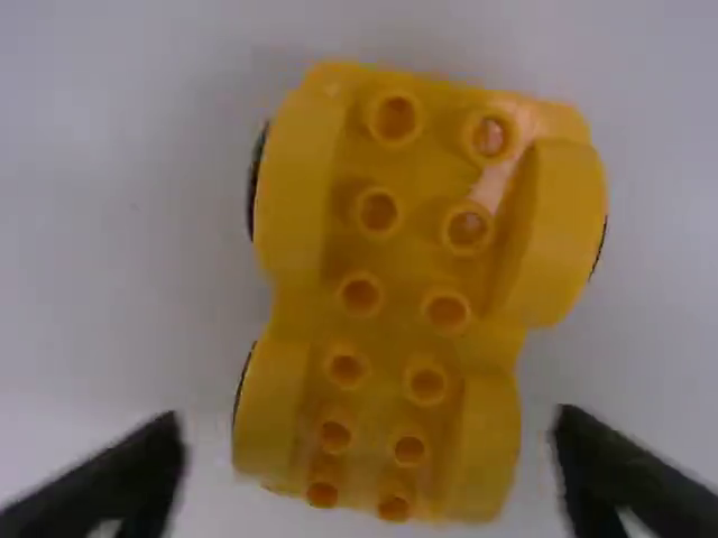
The z-distance from the camera to the surface at (66, 511) is 6 cm.
The distance from the camera to the surface at (665, 313) is 11 cm.
The distance from the camera to the surface at (687, 393) is 11 cm.
In this image, the depth of the surface at (594, 105) is roughly 9 cm.
The surface at (429, 352) lies at roughly 8 cm from the camera.
